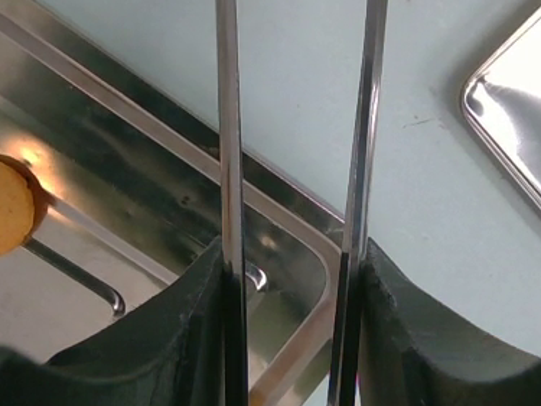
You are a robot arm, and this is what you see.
> From the viewpoint of this shot, is the point at <175, 363> under 1 inch away? Yes or no?
no
> The point at <64, 361> and the point at <243, 165>: distance?
6.1 inches
> Find out if the point at <163, 369> is farther than 6 inches from the camera
Yes or no?
no
